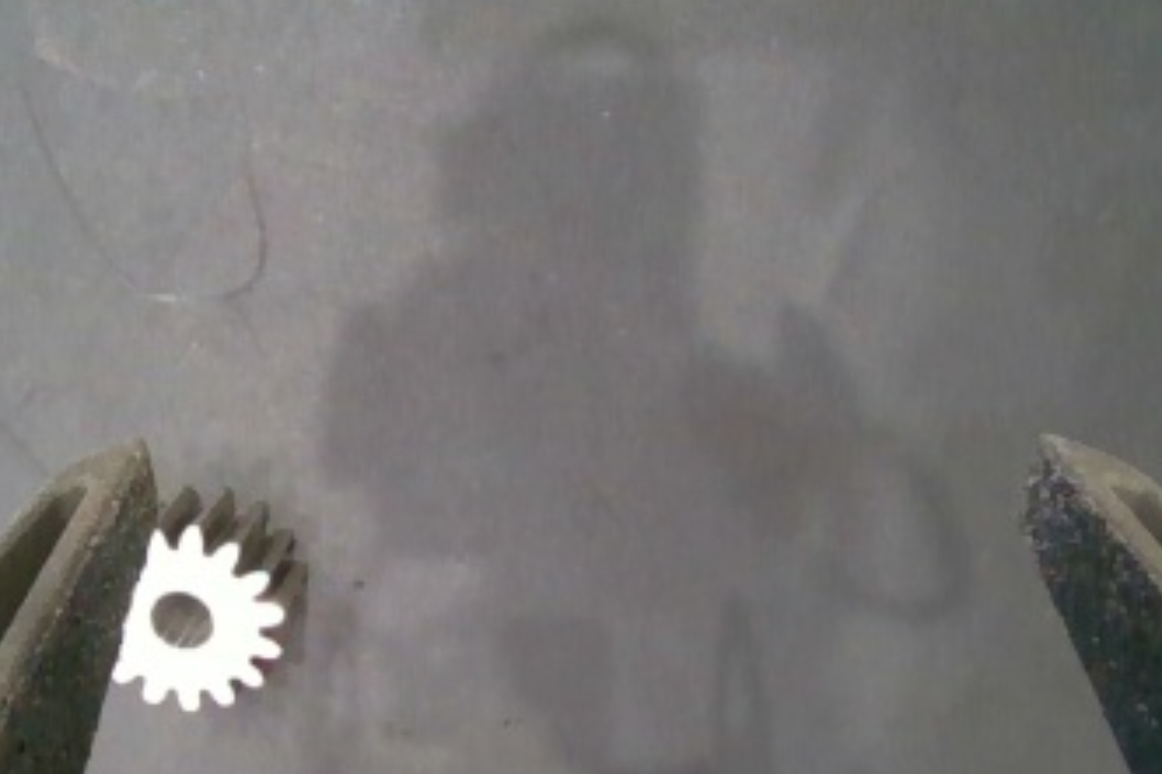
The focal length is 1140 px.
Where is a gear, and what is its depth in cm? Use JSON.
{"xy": [225, 572], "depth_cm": 27.3}
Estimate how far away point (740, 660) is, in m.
0.31
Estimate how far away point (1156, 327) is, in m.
0.27
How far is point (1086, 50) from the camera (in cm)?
25.1
